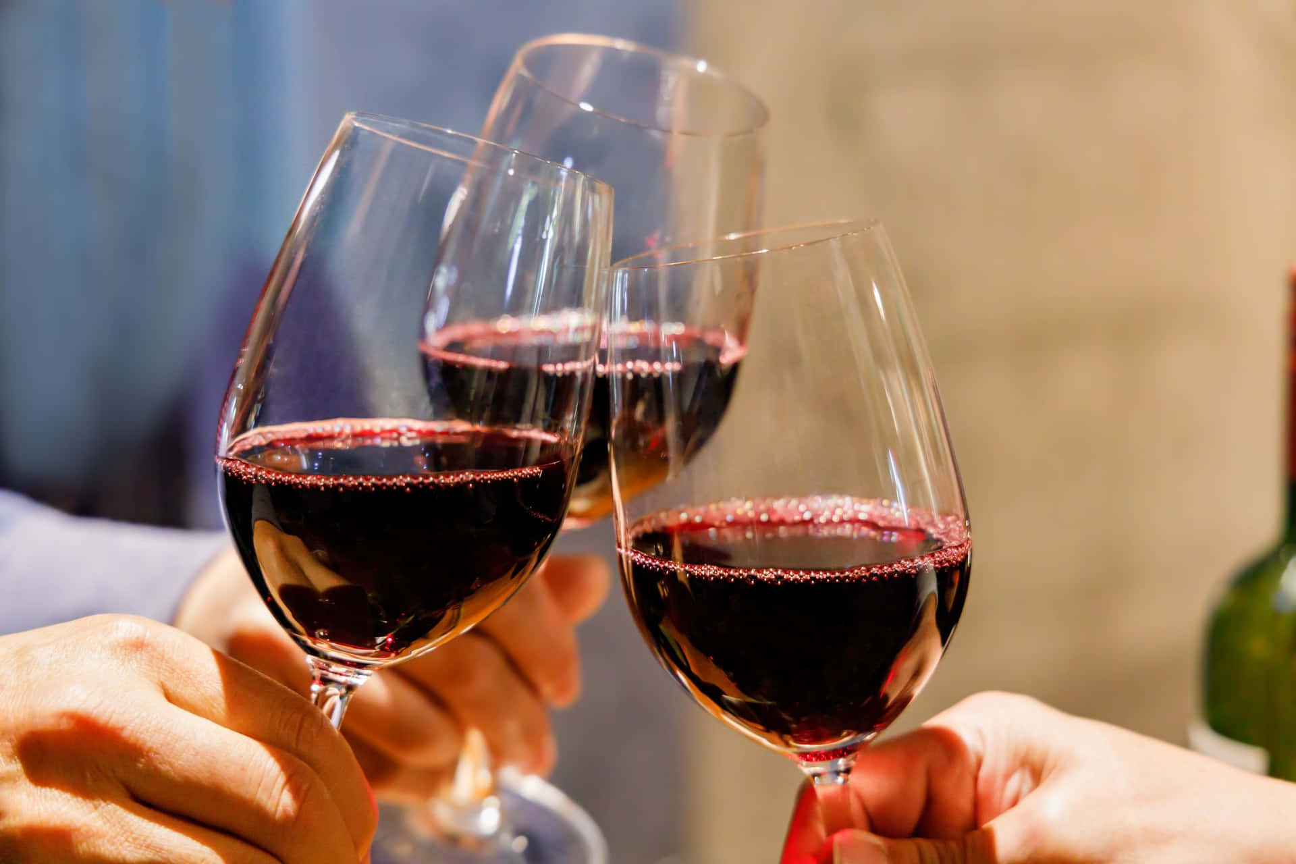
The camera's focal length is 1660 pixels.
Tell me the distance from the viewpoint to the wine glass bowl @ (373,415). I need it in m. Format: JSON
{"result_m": 0.415}
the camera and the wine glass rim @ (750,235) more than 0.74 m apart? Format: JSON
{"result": false}
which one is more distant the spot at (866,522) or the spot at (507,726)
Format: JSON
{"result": "spot at (507,726)"}
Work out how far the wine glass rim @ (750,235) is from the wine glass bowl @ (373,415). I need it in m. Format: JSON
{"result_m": 0.109}
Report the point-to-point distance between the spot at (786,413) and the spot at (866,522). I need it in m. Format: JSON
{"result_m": 0.033}
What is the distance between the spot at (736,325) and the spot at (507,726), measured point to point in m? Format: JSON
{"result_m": 0.256}
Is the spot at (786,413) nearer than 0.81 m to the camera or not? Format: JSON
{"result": true}
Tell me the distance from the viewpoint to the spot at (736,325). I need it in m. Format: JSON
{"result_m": 0.402}
